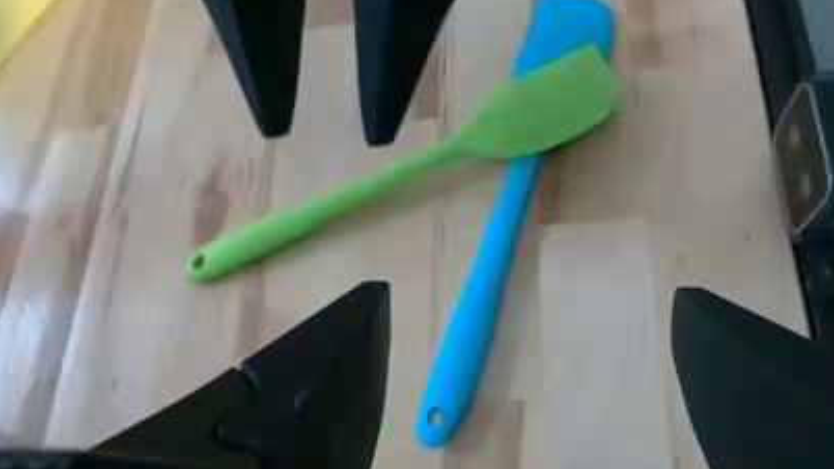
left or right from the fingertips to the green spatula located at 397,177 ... left
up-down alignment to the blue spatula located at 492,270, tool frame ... down 0.06 metres
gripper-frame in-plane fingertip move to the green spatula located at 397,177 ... left 0.04 metres; down 0.04 metres
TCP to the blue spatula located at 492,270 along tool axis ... 0.15 metres
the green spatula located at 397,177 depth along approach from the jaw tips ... 0.19 metres
